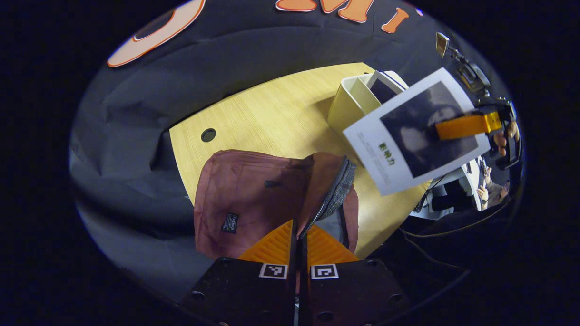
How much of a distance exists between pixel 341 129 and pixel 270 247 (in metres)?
0.448

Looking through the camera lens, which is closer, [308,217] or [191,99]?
[308,217]

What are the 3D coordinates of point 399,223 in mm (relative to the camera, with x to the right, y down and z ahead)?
(373, 234, 384)

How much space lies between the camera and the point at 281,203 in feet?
1.113

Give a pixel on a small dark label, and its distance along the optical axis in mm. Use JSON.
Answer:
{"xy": [228, 223], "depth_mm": 306}

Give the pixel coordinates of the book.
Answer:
[416,137]

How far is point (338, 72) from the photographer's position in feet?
2.077

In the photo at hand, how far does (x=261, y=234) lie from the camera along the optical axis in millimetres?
308

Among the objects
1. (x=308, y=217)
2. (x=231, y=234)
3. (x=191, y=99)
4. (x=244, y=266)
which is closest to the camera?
(x=244, y=266)

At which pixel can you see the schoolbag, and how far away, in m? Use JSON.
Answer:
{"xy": [258, 198], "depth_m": 0.336}

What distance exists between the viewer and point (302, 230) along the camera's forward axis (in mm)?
115

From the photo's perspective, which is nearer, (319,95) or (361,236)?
(361,236)

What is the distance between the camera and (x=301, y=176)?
1.193ft

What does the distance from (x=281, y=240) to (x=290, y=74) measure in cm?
72.1

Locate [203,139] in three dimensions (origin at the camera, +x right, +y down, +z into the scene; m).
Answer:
(-0.299, -0.091, 0.463)

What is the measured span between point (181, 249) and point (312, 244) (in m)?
0.510

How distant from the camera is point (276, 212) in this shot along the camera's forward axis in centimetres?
33.1

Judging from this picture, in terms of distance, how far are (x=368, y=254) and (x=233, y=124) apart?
66.1cm

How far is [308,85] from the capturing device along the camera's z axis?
22.68 inches

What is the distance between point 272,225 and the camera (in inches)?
12.54
